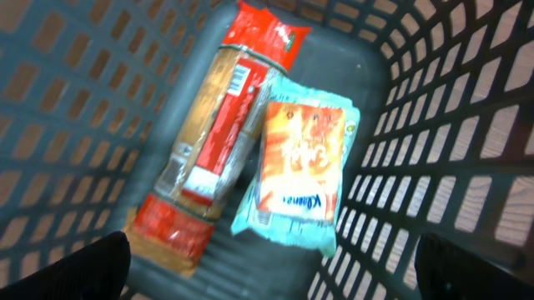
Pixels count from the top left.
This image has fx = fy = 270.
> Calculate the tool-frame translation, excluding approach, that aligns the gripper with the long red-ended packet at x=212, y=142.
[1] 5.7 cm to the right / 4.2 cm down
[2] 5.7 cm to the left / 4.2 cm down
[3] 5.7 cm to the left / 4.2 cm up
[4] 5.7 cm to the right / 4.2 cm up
2
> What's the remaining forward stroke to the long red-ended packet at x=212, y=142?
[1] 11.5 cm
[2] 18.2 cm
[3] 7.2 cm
2
